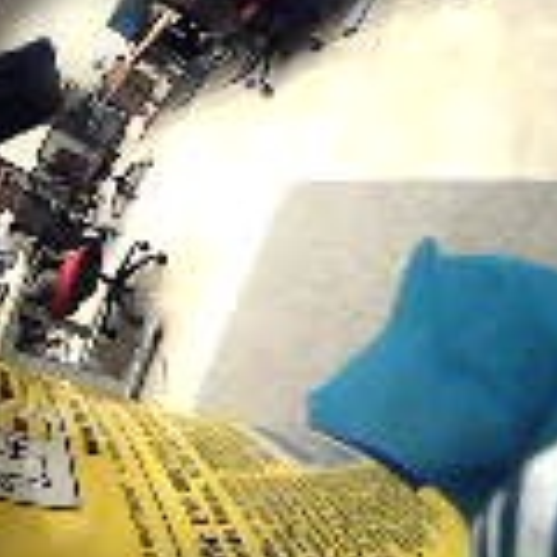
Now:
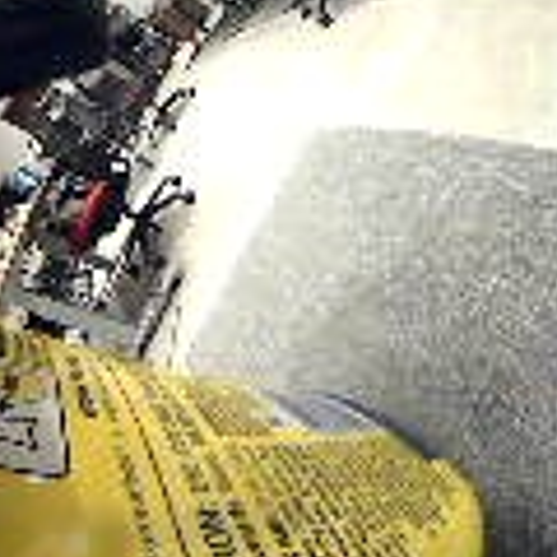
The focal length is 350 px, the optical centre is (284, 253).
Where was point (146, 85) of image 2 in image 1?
[103, 158]
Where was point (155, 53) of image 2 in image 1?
[109, 126]
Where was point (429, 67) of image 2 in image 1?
[357, 126]
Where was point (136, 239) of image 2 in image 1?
[113, 301]
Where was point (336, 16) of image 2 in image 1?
[276, 86]
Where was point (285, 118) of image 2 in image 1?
[242, 180]
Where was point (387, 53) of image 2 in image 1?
[323, 117]
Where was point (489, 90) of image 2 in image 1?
[405, 139]
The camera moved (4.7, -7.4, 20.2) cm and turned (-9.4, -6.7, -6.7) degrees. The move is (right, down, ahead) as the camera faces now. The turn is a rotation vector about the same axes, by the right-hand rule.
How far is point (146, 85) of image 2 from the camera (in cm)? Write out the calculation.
Match in image 1: (103, 158)
Lens distortion: too large to triangulate
Depth by eye ~ 381.1 cm
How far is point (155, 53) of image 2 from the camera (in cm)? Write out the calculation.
Match in image 1: (109, 126)
Lens distortion: too large to triangulate
Depth by eye ~ 396.6 cm
